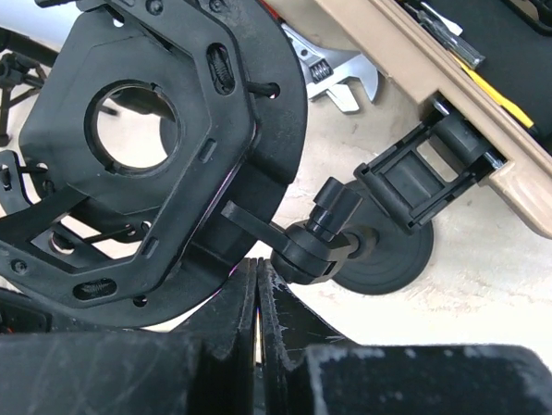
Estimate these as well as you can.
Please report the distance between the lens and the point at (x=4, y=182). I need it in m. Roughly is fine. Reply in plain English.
Its depth is about 0.13 m.

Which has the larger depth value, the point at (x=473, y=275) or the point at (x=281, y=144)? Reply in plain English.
The point at (x=473, y=275) is further away.

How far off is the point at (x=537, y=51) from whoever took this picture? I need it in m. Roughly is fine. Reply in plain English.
The camera is 0.32 m from the point at (x=537, y=51).

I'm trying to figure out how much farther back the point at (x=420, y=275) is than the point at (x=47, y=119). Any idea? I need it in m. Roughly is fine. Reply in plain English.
That's about 0.24 m.

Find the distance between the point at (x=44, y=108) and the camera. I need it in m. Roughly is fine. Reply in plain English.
That's 0.13 m.

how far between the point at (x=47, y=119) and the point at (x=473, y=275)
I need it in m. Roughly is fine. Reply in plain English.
They're about 0.35 m apart.

